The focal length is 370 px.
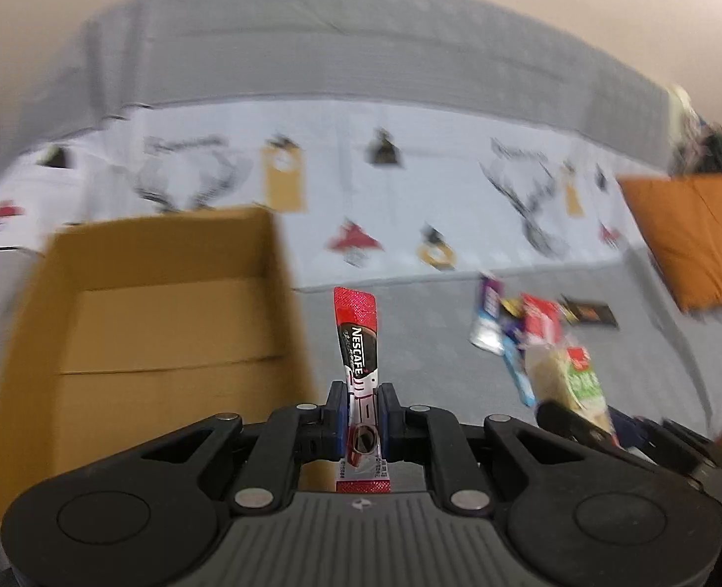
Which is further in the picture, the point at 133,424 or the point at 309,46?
the point at 309,46

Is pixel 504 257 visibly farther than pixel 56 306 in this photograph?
Yes

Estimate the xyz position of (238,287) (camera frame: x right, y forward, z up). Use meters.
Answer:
(-0.151, 0.438, 0.008)

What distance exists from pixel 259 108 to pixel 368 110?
178 mm

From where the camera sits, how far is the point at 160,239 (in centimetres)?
37.7

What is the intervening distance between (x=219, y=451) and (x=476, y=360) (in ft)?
1.374

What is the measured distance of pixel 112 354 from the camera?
1.118 ft

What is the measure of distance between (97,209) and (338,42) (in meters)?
0.467

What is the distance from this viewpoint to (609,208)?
74.7cm

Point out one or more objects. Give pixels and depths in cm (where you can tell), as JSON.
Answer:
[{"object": "orange cushion", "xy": [696, 238]}, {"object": "red Nescafe coffee stick", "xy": [359, 352], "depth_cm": 16.1}, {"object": "open cardboard box", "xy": [167, 317], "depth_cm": 38.9}, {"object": "white printed cloth", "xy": [424, 209], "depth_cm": 59.2}]

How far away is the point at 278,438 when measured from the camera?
0.275 ft

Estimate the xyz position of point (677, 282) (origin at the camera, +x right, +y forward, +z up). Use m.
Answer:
(0.733, 0.623, 0.032)

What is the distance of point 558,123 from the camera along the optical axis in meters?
0.666

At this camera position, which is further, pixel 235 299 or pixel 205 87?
pixel 205 87

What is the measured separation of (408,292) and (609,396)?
338 mm

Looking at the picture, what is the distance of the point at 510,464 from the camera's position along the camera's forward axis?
0.072 metres

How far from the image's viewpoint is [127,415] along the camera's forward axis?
11.87 inches

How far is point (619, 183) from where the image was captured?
791mm
